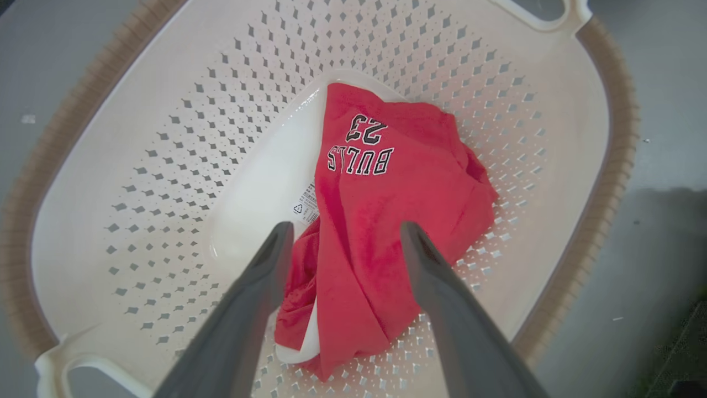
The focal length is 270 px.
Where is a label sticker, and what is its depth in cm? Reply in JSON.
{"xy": [305, 210], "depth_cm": 27.1}
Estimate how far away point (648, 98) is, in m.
0.332
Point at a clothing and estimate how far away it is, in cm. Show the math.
Pixel: (399, 173)
Endpoints: (366, 355), (421, 103)
Size in the image = √((421 - 366)² + (355 - 103)²) = 258 px
Physical size ≈ 21.4 cm
Depth = focal length · physical size / size in the image = 270 · 21.4 / 258 = 22.4 cm
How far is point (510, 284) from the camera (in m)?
0.156
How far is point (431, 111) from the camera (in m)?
0.237
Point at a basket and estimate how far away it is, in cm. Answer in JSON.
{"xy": [165, 176], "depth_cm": 19.2}
